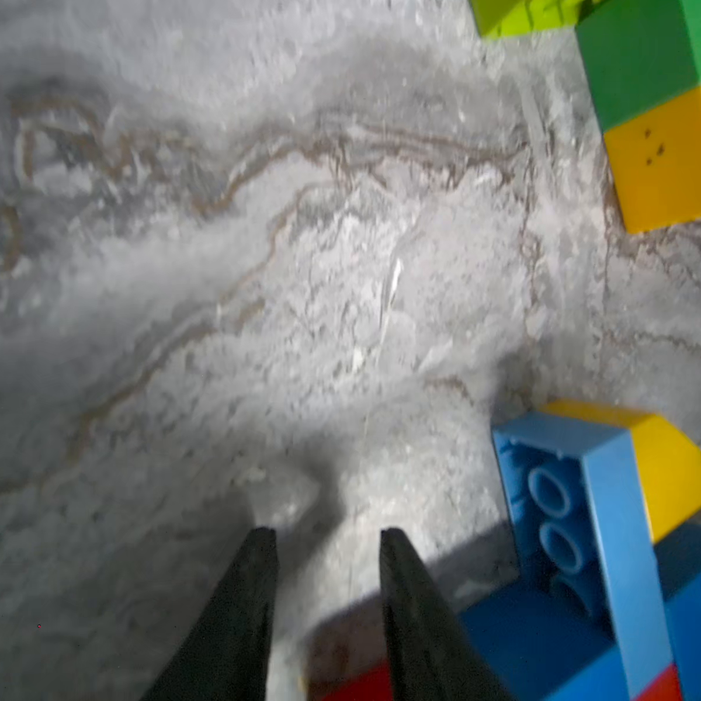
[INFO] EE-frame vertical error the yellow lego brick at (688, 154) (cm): 7.8 up
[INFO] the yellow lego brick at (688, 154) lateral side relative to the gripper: right
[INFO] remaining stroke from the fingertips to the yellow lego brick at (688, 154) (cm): 7.9
